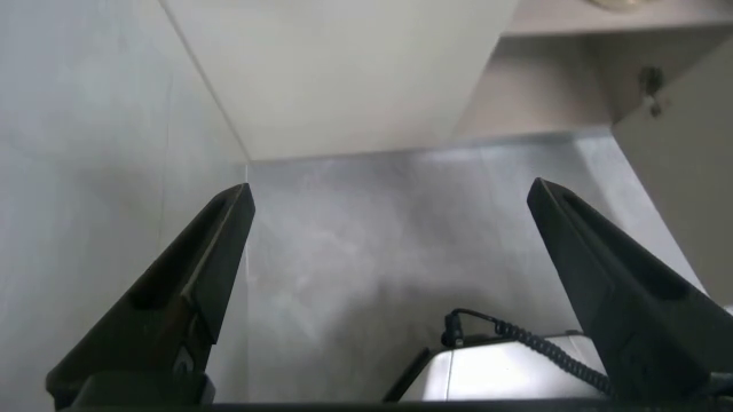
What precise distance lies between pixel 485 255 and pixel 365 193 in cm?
29.8

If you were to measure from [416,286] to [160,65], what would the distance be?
1.964ft

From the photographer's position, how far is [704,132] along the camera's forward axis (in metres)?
0.651

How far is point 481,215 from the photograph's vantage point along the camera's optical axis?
85.8 cm

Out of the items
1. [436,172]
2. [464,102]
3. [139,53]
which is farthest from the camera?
[436,172]

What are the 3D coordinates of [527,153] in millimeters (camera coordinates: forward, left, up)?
(920, -398, 140)

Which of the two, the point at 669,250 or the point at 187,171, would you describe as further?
the point at 669,250

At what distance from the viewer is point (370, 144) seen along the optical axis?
75.1cm

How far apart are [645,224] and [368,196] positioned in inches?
25.83

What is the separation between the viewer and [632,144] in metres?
0.786

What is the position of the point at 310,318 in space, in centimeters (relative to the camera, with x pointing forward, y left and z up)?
(76.0, 11.2, -22.0)

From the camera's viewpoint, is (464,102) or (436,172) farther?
(436,172)

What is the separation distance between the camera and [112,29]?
35.2 centimetres

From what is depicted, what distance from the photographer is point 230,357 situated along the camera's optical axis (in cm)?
64.2

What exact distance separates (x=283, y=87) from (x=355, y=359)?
0.523 m

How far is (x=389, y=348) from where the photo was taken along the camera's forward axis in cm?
74.9

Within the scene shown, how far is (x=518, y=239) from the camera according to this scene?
0.842 m

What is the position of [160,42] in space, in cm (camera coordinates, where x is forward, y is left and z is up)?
(43.0, 23.8, 19.5)

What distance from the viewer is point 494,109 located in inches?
32.07

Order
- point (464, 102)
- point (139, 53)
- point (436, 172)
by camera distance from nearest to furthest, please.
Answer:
point (139, 53), point (464, 102), point (436, 172)

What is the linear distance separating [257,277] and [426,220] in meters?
0.387

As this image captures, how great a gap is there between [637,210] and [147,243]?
1004 mm

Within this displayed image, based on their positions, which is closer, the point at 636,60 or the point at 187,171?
the point at 187,171
